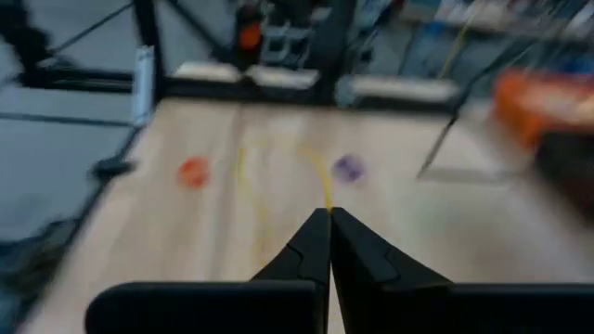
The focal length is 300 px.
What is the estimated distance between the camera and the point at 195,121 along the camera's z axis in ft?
1.912

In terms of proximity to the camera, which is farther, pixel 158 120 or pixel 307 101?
pixel 307 101

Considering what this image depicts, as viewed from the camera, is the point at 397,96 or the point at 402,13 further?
the point at 402,13

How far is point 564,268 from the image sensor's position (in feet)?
1.379

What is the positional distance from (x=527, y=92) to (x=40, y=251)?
1.911 ft

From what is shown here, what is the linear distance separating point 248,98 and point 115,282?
437mm

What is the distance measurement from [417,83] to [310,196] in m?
0.536

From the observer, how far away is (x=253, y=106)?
646 millimetres

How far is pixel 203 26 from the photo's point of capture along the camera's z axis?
554 millimetres

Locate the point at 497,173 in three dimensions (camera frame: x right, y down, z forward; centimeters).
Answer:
(38.0, 0.7, 57.1)

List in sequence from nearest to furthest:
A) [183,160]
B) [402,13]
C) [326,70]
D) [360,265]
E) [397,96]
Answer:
[360,265] < [183,160] < [326,70] < [397,96] < [402,13]

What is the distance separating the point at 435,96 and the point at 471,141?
0.171 metres

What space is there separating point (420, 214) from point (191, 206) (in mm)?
344

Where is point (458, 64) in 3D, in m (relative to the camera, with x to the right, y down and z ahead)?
(1.727, -1.125, 3.203)

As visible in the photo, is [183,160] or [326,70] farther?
[326,70]

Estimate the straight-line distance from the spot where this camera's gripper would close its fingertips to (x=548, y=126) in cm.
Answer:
33.8

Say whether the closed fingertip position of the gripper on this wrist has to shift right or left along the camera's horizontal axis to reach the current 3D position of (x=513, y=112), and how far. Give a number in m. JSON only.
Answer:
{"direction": "right", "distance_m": 0.270}

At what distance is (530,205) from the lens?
20.12 inches

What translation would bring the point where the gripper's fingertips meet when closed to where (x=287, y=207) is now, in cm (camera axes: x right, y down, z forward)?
(-2.6, 3.8, 33.7)

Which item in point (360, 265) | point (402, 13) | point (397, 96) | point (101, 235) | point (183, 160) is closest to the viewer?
point (360, 265)

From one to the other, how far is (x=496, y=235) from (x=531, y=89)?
0.703 ft

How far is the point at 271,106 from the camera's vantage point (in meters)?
0.655

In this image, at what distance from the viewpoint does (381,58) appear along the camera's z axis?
314.3cm

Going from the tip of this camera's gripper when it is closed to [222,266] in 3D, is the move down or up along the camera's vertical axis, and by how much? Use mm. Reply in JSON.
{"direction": "down", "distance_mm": 99}

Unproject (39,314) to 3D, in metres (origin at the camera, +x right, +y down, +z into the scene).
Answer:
(-0.260, 0.147, 0.301)

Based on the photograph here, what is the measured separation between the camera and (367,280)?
6.4 cm

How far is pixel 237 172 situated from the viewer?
0.490 metres
